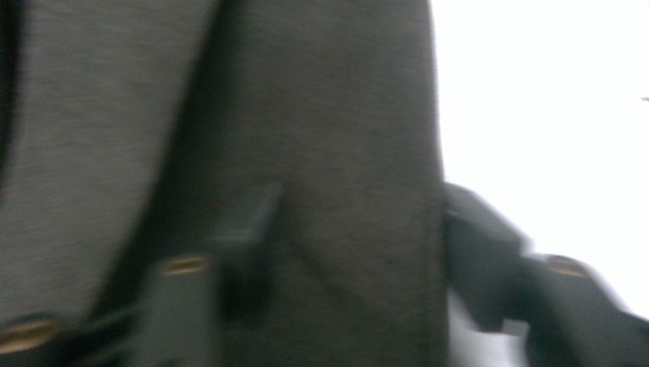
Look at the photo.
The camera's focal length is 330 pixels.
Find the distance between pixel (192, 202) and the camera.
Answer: Its depth is about 4.6 inches.
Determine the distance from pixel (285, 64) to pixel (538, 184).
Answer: Best guess: 4.1 inches.
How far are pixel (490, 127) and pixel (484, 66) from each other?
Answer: My estimate is 1.1 inches.
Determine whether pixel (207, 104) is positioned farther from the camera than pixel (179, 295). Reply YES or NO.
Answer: YES
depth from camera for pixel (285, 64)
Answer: 5.0 inches, roughly.
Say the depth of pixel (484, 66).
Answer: Depth: 5.3 inches.
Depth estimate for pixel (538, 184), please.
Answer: Around 4.8 inches.
